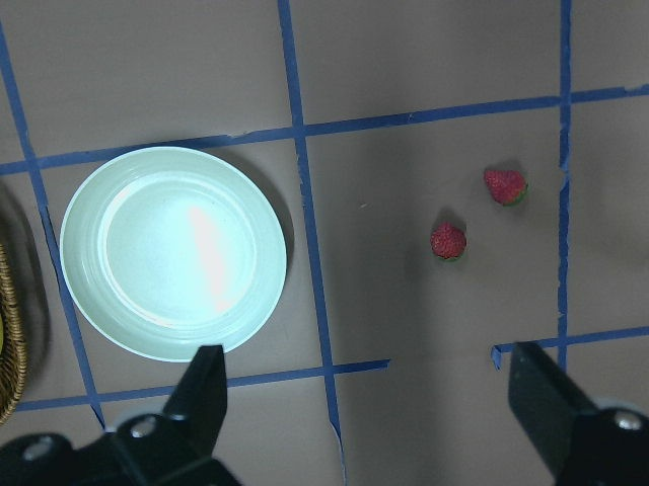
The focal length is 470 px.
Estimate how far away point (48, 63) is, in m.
0.40
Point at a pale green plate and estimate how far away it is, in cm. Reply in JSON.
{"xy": [174, 247], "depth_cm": 43.6}
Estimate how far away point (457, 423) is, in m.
0.50
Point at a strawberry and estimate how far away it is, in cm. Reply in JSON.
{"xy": [508, 186], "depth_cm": 41.1}
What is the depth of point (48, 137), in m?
0.41
